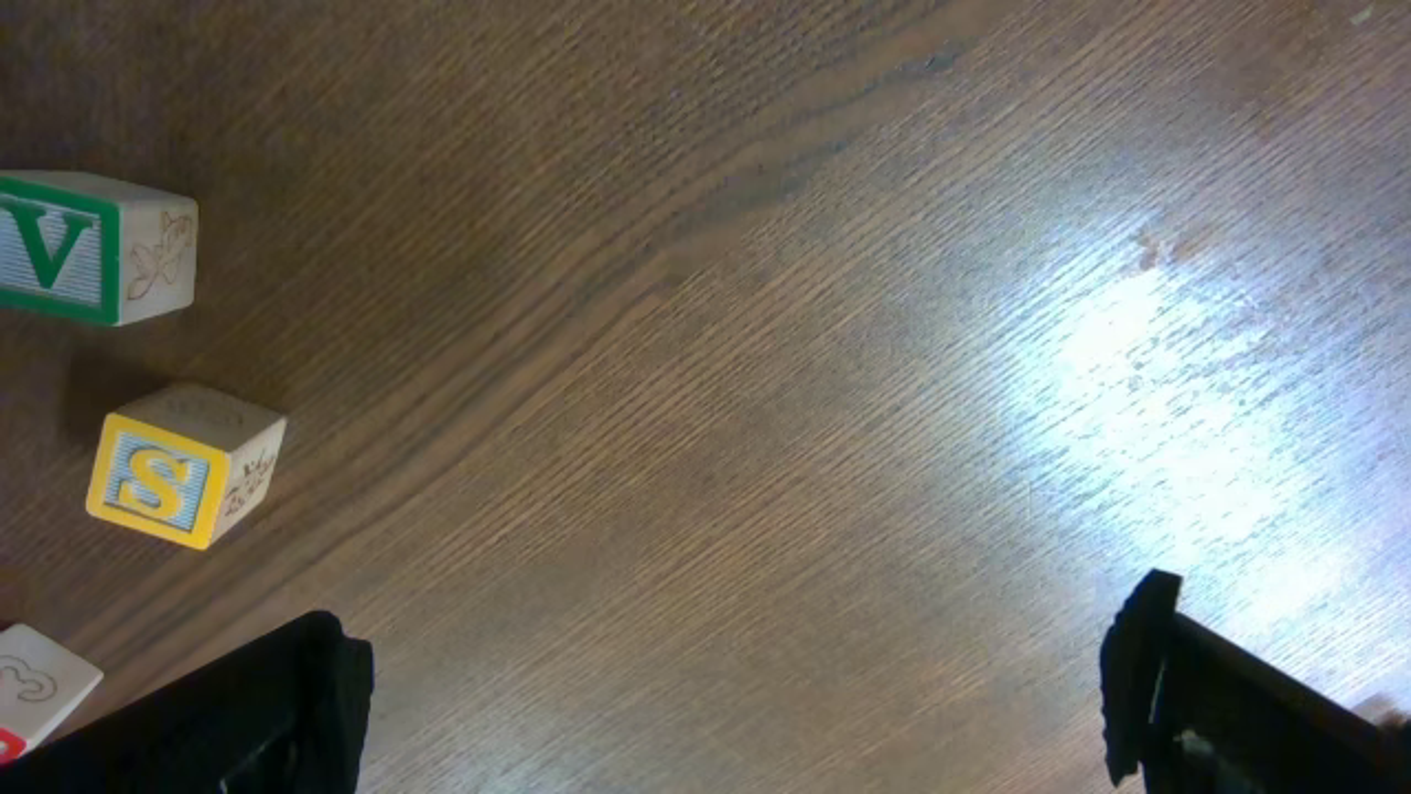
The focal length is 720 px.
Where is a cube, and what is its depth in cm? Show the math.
Location: (188, 448)
Edges: (159, 537), (207, 388)
Apparent size = √((207 - 159)² + (537 - 388)²) = 157 px
Real size ≈ 4.2 cm
Depth = focal length · real size / apparent size = 720 · 4.2 / 157 = 19.3 cm
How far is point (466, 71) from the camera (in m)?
0.186
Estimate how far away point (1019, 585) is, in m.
0.247
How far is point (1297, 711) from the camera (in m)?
0.065
